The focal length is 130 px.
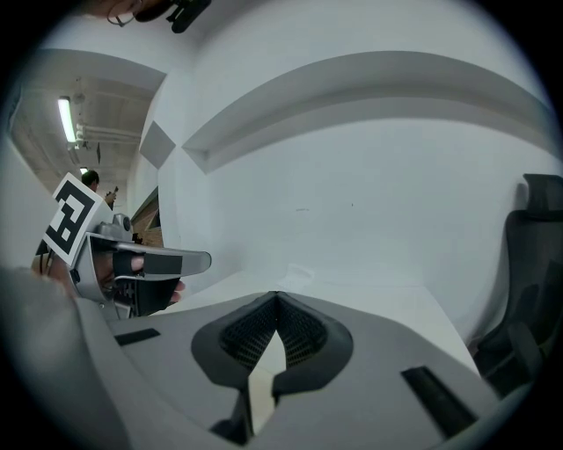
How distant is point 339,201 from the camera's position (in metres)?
0.403

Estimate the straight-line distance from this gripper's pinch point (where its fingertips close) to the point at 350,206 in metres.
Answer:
0.379

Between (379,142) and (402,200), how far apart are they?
0.191m

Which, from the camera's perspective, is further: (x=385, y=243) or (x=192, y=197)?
(x=192, y=197)

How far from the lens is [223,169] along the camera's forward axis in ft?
2.052

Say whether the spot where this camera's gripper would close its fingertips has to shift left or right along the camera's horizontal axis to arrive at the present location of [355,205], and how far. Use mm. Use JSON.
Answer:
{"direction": "right", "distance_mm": 240}

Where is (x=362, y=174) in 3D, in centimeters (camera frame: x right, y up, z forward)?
(25.2, 15.8, 35.7)

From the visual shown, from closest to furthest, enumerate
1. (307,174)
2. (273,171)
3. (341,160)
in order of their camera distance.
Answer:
(341,160) < (307,174) < (273,171)

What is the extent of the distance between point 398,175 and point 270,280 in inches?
23.21

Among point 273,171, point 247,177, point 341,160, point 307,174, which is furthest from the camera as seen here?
point 247,177

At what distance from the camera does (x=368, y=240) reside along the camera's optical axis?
0.374m

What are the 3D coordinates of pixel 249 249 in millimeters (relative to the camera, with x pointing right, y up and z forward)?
(-149, -112, 609)

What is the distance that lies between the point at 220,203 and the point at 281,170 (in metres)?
0.384

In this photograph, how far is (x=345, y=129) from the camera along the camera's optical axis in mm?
356

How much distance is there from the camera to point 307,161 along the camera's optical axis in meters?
0.433

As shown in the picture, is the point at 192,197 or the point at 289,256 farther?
the point at 192,197

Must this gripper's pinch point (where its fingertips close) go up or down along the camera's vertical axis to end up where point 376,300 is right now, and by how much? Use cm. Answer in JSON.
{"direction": "down", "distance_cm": 16.7}

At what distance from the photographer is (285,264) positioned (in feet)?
1.731

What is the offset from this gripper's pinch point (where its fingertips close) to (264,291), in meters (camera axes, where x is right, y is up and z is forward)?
(-0.054, -0.187, 0.345)

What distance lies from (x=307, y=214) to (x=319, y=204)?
55 mm

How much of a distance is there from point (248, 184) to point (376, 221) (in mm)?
512

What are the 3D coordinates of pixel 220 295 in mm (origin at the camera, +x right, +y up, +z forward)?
(-221, -257, 427)

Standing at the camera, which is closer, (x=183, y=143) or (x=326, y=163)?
(x=326, y=163)

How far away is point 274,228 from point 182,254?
1.361ft

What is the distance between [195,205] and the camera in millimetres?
659

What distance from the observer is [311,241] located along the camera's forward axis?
1.523 feet

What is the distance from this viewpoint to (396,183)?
31.3cm
